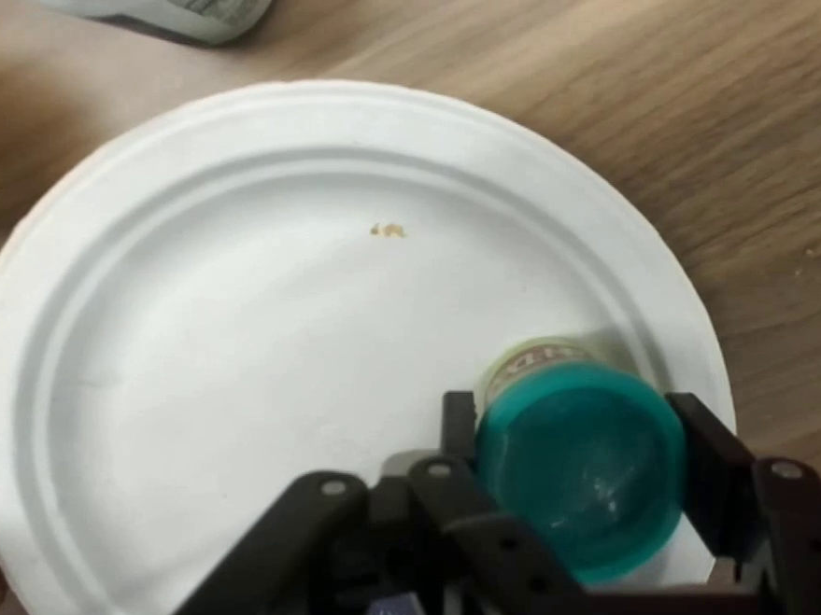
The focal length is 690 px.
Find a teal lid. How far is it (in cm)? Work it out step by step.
Pixel: (578, 432)
Edges: (512, 384), (670, 536)
Apparent size = sqrt((670 - 512)^2 + (536 - 384)^2) = 219 px
Actual size ≈ 4.8 cm
Depth = focal length * actual size / apparent size = 690 * 4.8 / 219 = 15.1 cm
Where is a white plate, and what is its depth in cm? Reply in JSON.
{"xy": [221, 343], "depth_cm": 20.2}
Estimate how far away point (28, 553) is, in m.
0.204
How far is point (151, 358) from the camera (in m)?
0.203
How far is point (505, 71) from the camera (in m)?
0.178
